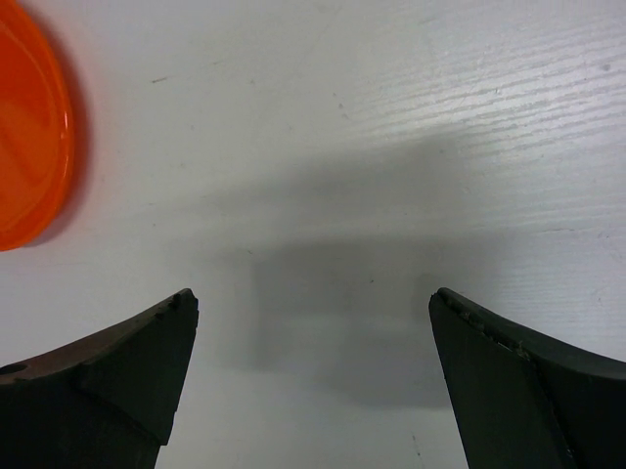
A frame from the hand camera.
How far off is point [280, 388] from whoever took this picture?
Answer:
20.5 cm
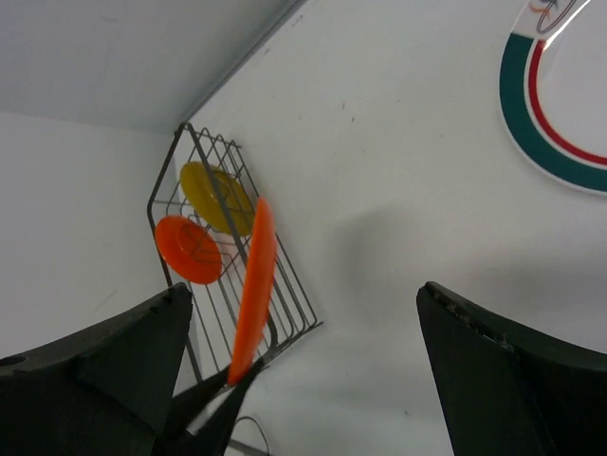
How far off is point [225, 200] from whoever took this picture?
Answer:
52.7 cm
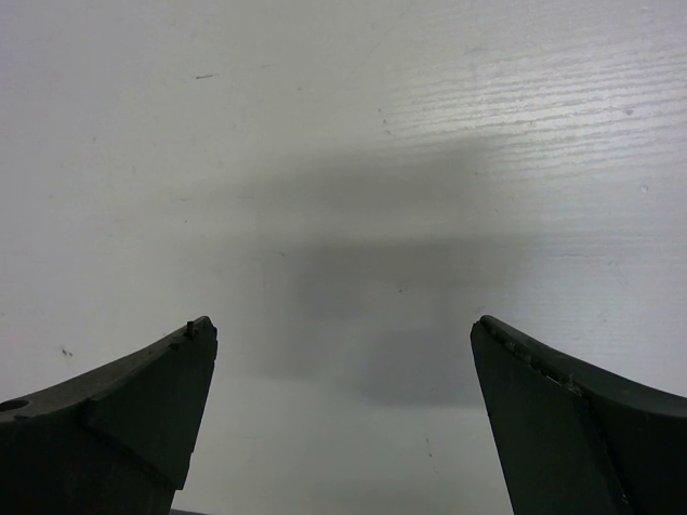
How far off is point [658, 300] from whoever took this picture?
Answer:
18.0 cm
